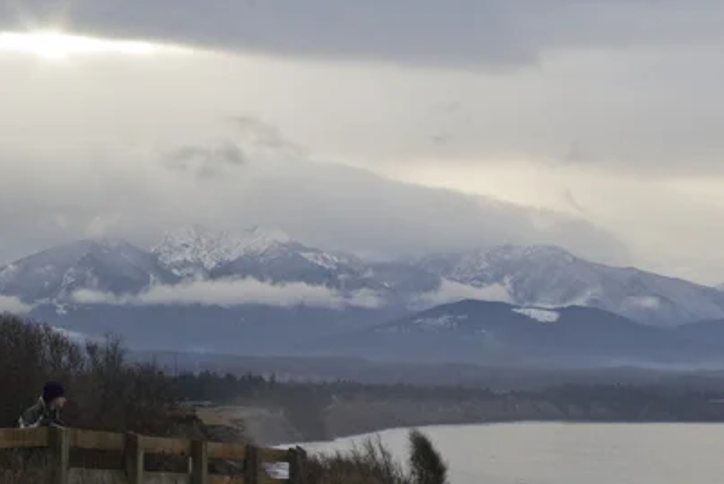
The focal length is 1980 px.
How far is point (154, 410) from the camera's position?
33772mm

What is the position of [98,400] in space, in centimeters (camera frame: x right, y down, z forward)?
(-476, 285, 3579)

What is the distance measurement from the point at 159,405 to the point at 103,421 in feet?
16.6

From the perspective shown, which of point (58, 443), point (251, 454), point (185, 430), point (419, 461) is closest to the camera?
point (58, 443)

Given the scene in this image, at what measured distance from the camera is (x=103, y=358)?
49.8 meters

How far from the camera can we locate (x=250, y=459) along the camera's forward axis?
25.6 metres

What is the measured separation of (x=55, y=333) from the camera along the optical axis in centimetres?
5017

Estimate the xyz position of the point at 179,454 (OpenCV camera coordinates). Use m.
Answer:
(-2.14, 2.49, 23.27)

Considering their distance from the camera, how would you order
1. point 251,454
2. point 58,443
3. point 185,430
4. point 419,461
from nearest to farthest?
point 58,443
point 251,454
point 185,430
point 419,461

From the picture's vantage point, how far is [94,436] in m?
21.1

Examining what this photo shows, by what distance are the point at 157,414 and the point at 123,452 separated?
452 inches

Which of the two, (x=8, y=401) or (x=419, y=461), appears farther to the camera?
(x=419, y=461)

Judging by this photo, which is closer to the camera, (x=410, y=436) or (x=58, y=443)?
(x=58, y=443)

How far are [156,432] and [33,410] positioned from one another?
34.3 ft

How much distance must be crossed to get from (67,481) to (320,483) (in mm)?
10550

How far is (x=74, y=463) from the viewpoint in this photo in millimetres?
22801

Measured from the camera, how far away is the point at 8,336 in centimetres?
3897

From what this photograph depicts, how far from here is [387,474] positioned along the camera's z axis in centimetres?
3649

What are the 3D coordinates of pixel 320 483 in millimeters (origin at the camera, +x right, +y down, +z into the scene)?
(-624, 3620, 29709)

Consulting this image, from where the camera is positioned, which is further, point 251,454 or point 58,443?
point 251,454

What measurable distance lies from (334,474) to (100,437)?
37.2 ft

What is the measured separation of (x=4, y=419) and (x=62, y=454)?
31.0 ft

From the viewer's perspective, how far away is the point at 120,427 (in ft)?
99.2
